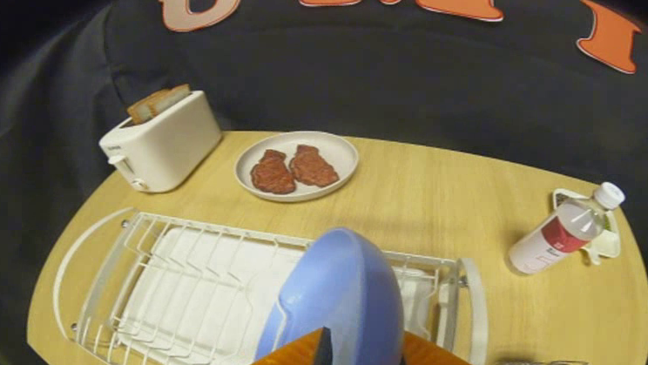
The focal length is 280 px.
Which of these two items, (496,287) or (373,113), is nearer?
(496,287)

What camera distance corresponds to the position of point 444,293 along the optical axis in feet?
0.821

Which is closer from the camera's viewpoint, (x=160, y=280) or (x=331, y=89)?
(x=160, y=280)

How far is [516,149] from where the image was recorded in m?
0.496

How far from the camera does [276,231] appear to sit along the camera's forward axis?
1.180 ft

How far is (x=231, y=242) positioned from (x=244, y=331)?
0.480 ft

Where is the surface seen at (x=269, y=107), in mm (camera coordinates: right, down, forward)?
(-127, -237, 626)

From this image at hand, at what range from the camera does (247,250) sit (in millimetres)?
325

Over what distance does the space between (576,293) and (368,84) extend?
573 millimetres

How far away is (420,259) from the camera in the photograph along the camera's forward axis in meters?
0.238

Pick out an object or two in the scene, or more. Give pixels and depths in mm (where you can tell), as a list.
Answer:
- wooden table (447, 206): 371 mm
- tilted bottle (564, 230): 190 mm
- blue plate (342, 301)
- white dish rack (177, 301): 274 mm
- toaster (161, 140): 393 mm

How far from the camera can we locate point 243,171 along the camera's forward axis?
0.455 m

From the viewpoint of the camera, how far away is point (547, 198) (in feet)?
1.220

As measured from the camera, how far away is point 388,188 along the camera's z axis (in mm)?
409

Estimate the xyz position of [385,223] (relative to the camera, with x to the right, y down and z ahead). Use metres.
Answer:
(0.078, 0.068, 0.354)

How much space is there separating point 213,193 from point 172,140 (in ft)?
0.471

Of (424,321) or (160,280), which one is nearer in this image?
(424,321)

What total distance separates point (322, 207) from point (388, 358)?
320 mm
